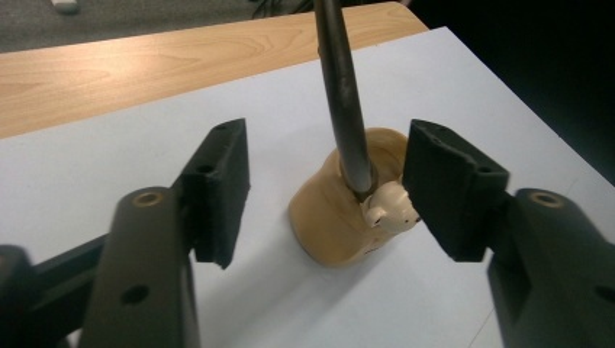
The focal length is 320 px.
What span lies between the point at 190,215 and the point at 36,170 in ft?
0.603

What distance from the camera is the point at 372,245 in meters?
0.200

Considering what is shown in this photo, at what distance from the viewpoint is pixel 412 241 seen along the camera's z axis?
0.898ft

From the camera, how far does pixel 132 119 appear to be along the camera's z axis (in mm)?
240

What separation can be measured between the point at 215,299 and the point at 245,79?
0.658 feet

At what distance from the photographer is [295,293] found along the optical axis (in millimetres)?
216

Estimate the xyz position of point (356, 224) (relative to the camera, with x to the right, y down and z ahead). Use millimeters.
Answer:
(28, 29, 183)

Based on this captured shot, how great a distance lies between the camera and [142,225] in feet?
0.226

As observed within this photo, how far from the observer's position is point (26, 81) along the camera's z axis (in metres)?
0.247

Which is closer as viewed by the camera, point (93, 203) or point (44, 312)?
point (44, 312)

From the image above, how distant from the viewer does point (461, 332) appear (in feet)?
0.805

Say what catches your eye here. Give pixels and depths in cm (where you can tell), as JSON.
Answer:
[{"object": "cup", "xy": [327, 218], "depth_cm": 19.7}, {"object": "dark rod", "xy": [341, 87]}]

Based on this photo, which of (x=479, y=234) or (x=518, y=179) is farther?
(x=518, y=179)

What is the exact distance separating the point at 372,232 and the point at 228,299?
10.0 centimetres

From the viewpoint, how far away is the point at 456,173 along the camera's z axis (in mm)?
85

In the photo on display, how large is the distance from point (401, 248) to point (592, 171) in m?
0.384

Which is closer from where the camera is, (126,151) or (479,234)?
(479,234)

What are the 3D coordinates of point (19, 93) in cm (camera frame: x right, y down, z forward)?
(-22.2, -6.2, 24.1)
